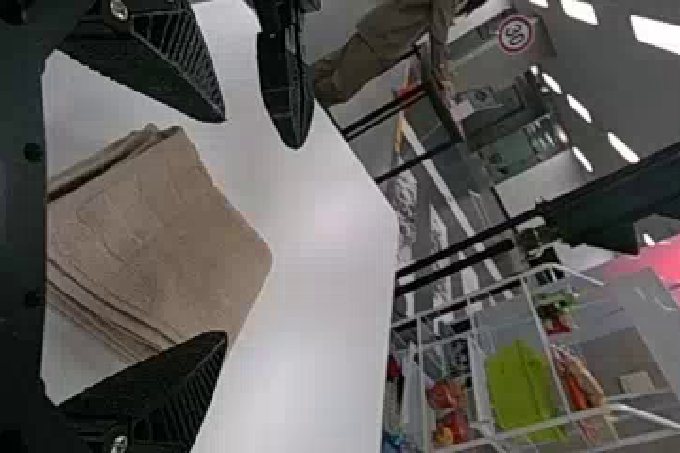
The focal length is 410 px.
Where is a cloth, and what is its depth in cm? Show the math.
Location: (159, 259)
Edge pixels: (66, 316), (226, 198)
Apparent size = sqrt((226 - 66)**2 + (316 - 198)**2) = 199 px
Real size ~ 17.1 cm
Distance = focal length * real size / apparent size = 410 * 17.1 / 199 = 35.2 cm
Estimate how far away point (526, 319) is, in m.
2.092
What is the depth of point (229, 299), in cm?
38.8
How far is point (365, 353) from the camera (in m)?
0.630
